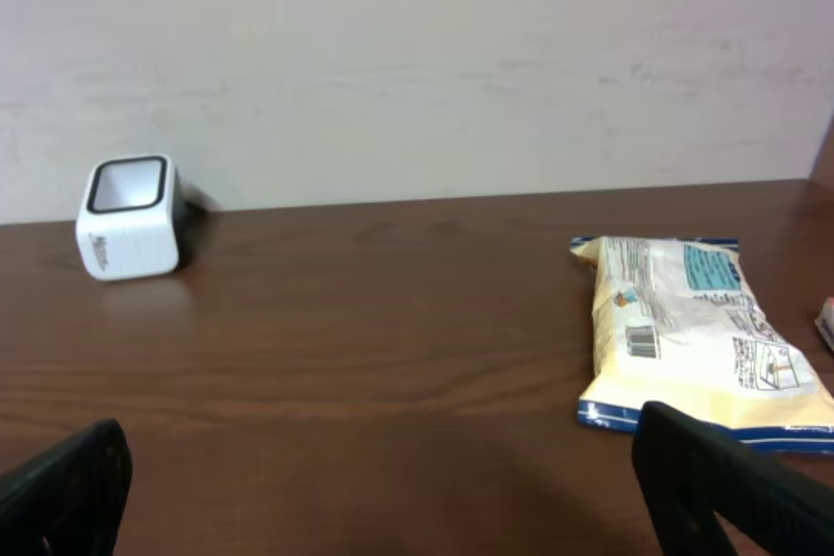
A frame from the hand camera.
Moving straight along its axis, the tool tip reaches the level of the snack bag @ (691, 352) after 182 millimeters.
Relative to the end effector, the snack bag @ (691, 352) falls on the right.
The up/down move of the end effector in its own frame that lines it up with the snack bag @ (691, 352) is 95 millimeters down.
